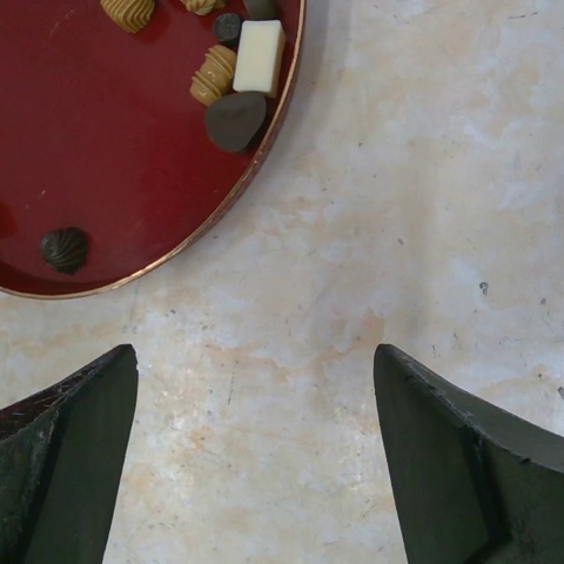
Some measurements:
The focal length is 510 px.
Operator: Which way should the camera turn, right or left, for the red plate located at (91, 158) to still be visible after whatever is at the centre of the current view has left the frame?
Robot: left
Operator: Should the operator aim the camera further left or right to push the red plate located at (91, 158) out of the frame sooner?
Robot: right
